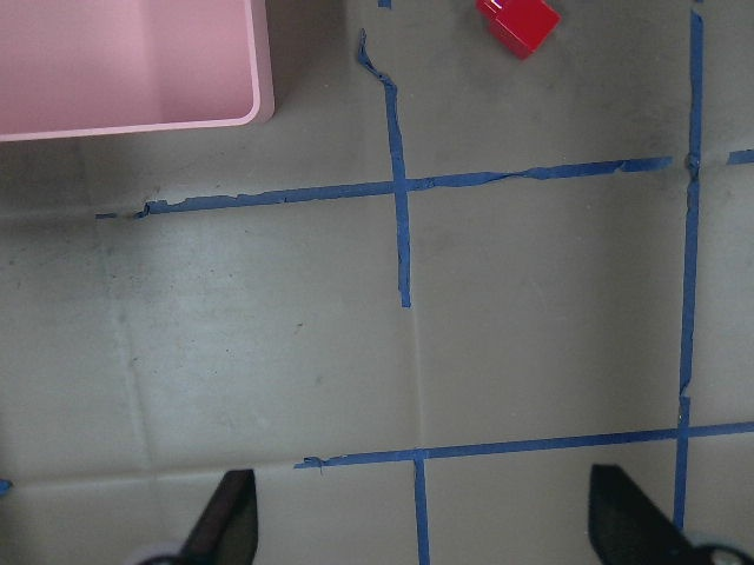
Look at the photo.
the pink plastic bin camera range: 41.7 cm
